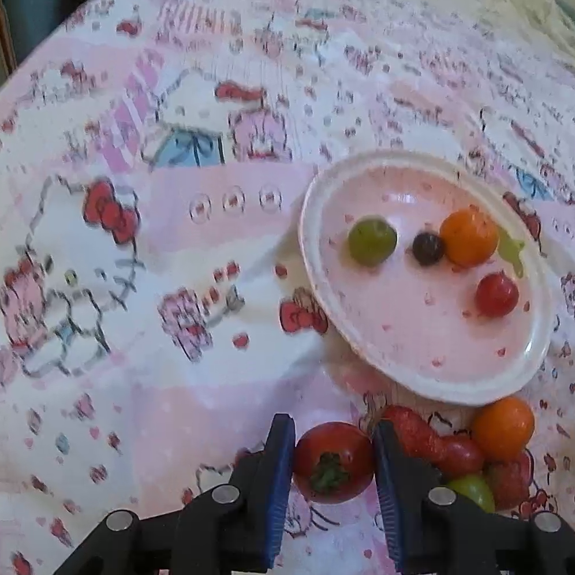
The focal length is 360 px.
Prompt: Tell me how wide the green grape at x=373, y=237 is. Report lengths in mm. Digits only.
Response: 32

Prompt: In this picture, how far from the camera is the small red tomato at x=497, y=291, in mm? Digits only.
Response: 229

